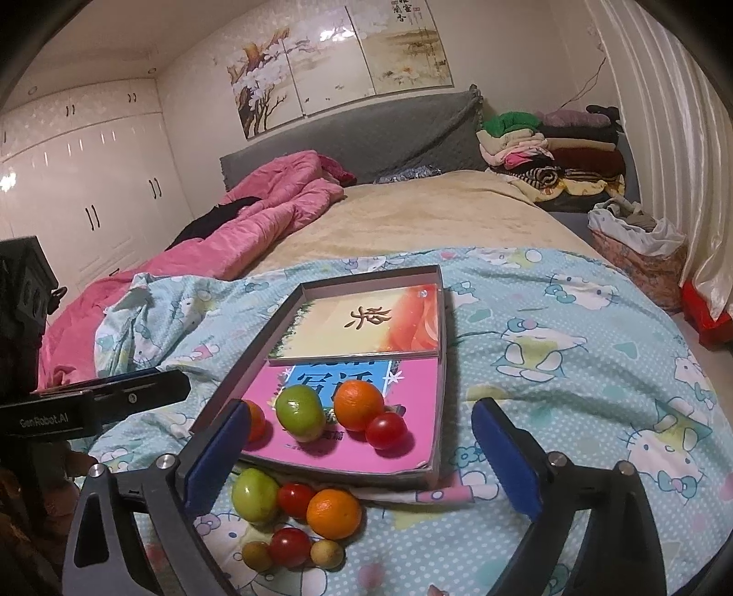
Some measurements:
Depth reading at the green fruit seen at (300, 411)? Use cm. A rough figure will do. Just the number.
21
Is the pink duvet seen at (257, 216) nearer than 200 cm to the camera or not? (Y/N)
Y
Depth estimate for the surface at (353, 104), please. Use cm. A rough figure will do. Just the number.
170
Find the real distance, not the image one, between the cherry tomato seen at (386, 430) and the green fruit seen at (300, 411). Use cm. A rough figure will do. Just the number.
7
